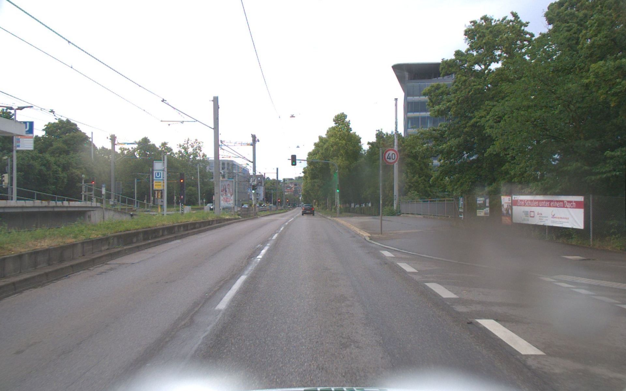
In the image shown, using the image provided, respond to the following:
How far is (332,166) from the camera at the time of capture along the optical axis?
5831 cm

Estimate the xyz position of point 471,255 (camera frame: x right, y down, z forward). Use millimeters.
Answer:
(4096, 1607, 14013)

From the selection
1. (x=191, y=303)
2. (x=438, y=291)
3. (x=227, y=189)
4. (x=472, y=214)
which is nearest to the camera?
(x=191, y=303)

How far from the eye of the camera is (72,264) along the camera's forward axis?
10191 millimetres

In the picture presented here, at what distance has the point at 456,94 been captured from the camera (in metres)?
24.2

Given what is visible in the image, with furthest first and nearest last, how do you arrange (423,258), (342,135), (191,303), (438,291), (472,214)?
(342,135) → (472,214) → (423,258) → (438,291) → (191,303)

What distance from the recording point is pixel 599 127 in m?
18.8

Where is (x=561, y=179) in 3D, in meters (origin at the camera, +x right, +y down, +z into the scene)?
(8.86, -0.44, 19.15)

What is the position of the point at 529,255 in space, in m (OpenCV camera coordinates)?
(5.68, 1.63, 14.12)

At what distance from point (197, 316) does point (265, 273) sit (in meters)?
3.73

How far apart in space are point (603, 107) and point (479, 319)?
15.4m

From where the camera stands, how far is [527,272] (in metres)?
11.5

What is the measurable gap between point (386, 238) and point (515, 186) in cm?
746

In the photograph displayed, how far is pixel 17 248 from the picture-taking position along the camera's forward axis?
30.4ft

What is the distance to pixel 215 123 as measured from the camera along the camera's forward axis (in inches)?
1283

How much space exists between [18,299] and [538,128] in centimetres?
1523

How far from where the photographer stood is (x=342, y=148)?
5935cm

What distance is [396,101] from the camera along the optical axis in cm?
5194

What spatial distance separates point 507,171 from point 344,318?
19056 mm

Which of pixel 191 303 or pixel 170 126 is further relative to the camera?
pixel 170 126

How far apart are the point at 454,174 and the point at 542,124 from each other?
10097 mm

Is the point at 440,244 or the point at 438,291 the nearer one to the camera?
the point at 438,291

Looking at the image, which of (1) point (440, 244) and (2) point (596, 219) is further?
(2) point (596, 219)
